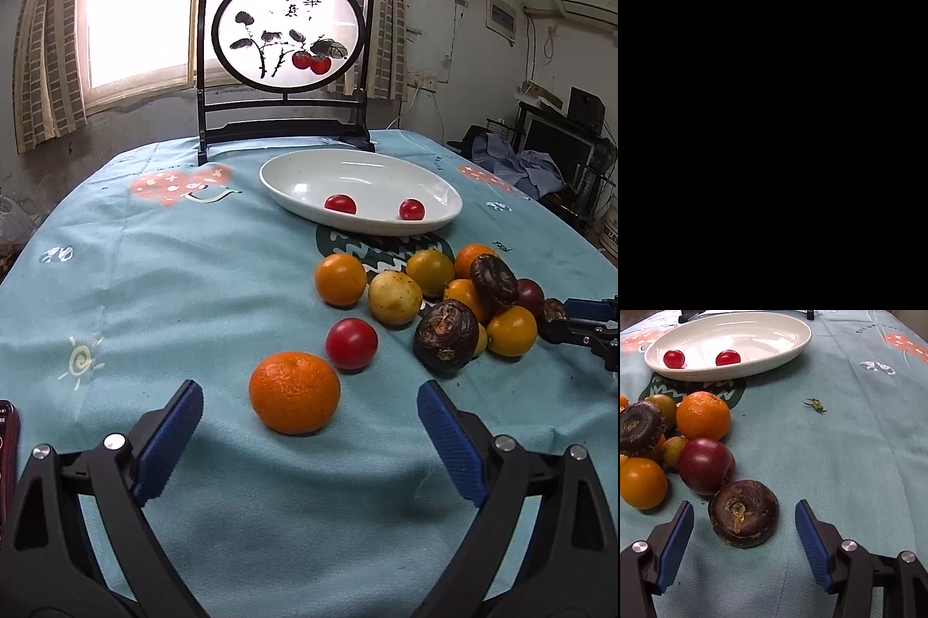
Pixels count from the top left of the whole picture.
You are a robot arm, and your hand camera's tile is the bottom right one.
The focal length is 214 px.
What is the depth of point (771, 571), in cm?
10.8
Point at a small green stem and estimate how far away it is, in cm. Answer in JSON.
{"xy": [814, 405], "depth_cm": 19.6}
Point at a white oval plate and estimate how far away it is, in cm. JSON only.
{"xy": [783, 328], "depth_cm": 32.6}
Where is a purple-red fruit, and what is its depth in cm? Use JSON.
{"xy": [706, 465], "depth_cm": 13.0}
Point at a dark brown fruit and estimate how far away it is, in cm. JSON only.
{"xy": [744, 517], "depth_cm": 11.6}
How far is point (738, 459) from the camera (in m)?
0.169
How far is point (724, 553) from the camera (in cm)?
11.9
